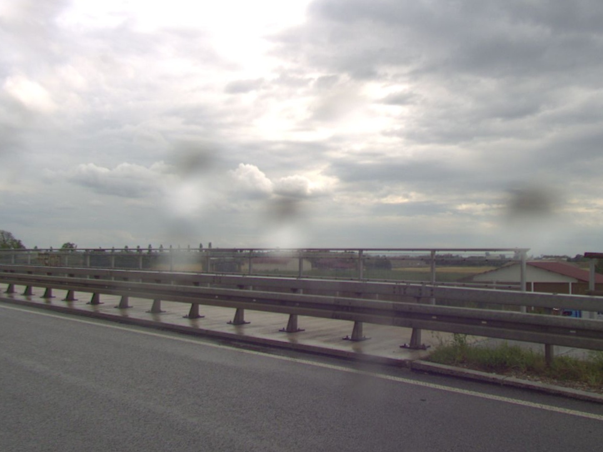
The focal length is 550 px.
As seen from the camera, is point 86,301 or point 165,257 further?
point 165,257

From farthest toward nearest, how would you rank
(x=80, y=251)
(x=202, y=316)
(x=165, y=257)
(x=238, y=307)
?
(x=80, y=251) > (x=165, y=257) > (x=202, y=316) > (x=238, y=307)

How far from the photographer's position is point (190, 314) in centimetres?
1058

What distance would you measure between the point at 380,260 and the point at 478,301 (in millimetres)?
5009

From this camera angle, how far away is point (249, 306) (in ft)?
30.0

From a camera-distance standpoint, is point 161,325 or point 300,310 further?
point 161,325

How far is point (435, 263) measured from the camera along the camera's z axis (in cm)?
1067

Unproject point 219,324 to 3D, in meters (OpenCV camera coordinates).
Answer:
(-1.43, 1.68, 9.77)

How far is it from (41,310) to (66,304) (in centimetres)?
59

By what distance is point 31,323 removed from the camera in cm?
1120

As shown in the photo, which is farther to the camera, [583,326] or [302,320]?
[302,320]

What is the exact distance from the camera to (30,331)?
10036 millimetres

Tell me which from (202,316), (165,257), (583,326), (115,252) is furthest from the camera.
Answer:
(115,252)

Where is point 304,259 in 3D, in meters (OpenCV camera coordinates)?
(0.10, 0.78, 13.16)

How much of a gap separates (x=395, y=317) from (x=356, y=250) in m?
4.91

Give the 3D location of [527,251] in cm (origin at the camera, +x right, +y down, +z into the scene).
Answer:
(392, 43, 944)

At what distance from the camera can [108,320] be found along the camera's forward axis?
444 inches

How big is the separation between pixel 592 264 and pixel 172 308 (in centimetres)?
866

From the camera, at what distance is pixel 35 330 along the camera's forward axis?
10369mm

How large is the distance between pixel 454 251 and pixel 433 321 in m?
3.88

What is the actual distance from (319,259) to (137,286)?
13.1 feet

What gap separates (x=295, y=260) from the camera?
13.3 metres

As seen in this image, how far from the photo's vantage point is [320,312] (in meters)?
8.06
